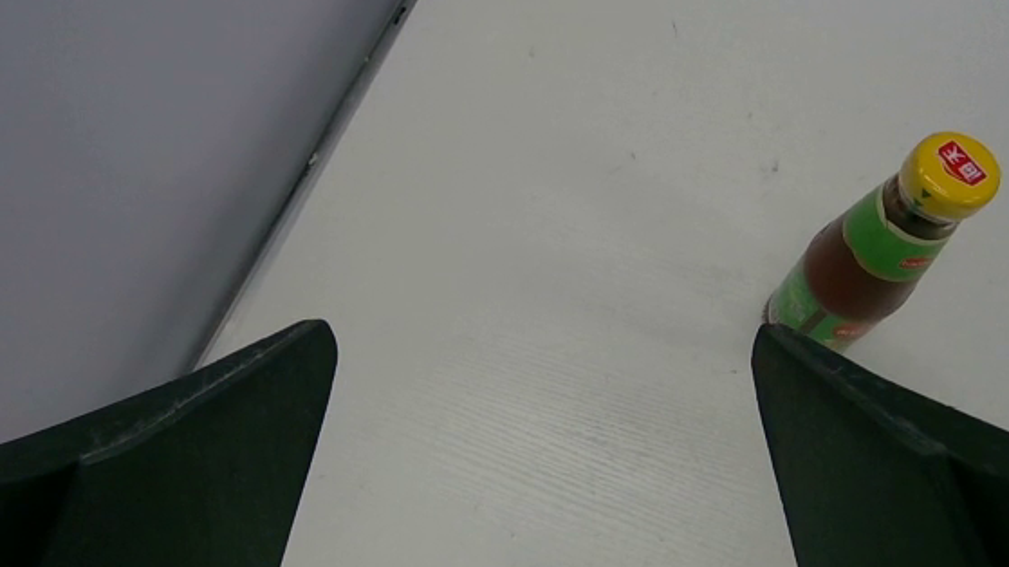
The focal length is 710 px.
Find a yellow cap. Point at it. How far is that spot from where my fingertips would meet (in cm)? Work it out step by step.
Where the fingertips would meet: pixel (543, 337), depth ≈ 14.9 cm
Yellow cap: pixel (952, 176), depth ≈ 24.9 cm
Forward = object depth - fingertip depth = 24.9 - 14.9 = 10.0 cm
Right of the fingertips ≈ 14.2 cm
Down from the fingertips ≈ -4.6 cm
Straight-line distance = √(forward² + right² + down²) = √(10.0² + 14.2² + (-4.6)²) = 18.0 cm
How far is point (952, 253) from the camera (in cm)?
44.5
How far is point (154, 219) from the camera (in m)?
0.400
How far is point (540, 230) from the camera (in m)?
0.451
